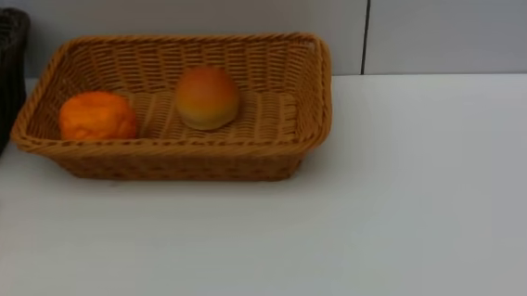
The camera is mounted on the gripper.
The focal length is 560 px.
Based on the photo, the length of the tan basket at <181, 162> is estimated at 29.1 centimeters.
